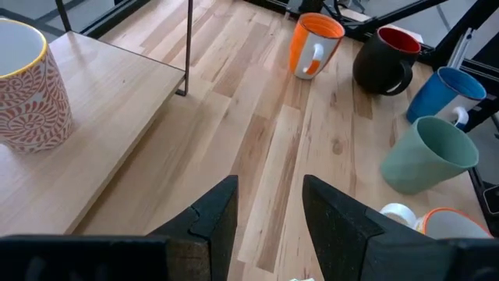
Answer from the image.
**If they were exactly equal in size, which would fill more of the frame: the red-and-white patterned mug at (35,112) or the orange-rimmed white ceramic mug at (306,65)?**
the red-and-white patterned mug

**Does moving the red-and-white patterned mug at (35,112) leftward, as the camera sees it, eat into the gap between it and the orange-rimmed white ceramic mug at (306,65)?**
no

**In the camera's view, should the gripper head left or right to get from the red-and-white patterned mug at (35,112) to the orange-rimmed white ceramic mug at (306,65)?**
right

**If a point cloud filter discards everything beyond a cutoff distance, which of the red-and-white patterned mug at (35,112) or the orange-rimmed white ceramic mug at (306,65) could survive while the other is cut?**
the red-and-white patterned mug

